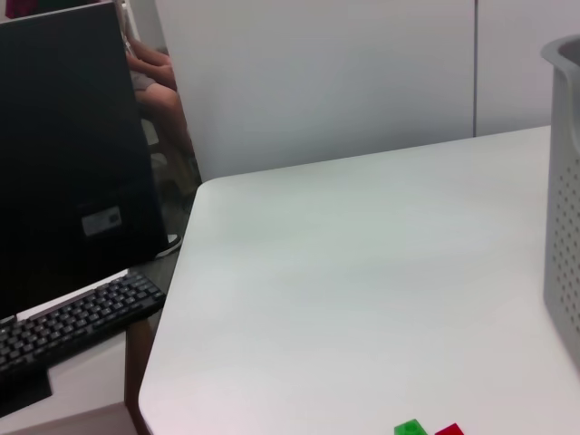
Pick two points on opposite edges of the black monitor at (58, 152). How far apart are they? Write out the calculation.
True span ≈ 34.8 cm
Edges: (31, 17), (85, 285)
Apparent span = √((85 - 31)² + (285 - 17)²) = 273 px
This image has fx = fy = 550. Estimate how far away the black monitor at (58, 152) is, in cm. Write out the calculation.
Depth = focal length · true span / apparent span = 550 · 34.8 / 273 = 70.1 cm
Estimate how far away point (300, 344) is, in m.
0.422
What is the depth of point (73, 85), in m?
0.620
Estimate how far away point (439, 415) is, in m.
0.346
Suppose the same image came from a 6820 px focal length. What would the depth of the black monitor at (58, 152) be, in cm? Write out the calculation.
Depth = focal length · true span / apparent span = 6820 · 34.8 / 273 = 869.4 cm
